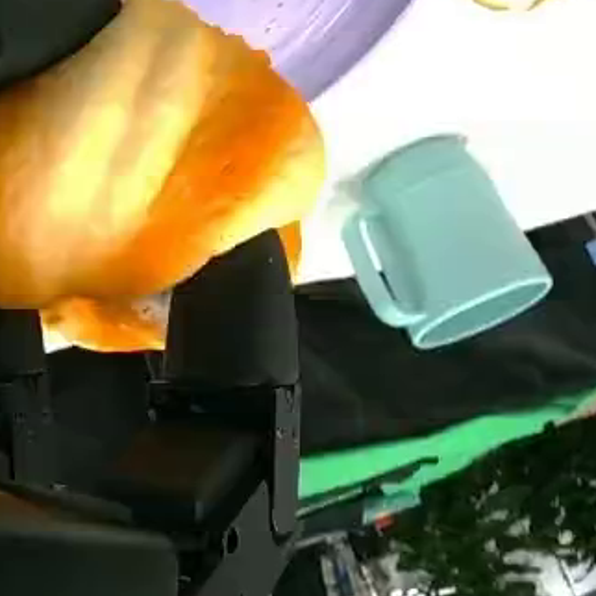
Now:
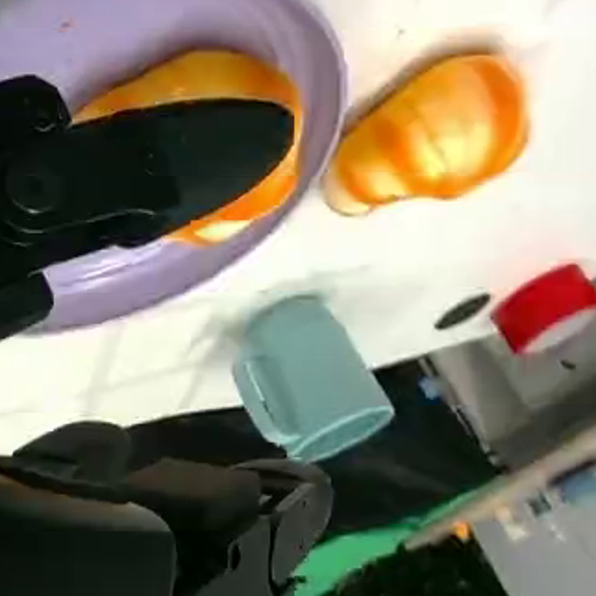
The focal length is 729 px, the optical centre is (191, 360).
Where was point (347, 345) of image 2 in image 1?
[493, 200]
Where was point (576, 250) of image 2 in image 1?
out of view
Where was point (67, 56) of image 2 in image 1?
out of view
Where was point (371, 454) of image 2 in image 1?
[519, 327]
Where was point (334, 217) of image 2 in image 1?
[478, 12]
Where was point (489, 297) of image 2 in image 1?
out of view
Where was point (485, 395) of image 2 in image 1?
out of view
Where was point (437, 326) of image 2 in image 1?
out of view
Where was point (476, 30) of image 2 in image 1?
out of view
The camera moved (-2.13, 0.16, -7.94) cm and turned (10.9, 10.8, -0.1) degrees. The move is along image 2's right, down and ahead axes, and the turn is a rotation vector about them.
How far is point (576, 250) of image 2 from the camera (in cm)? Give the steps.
Match in image 1: out of view, so can't triangulate
Depth by eye ≈ 64.9 cm
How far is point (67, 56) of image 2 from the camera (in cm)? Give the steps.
Match in image 1: out of view, so can't triangulate
Depth by eye ≈ 24.2 cm
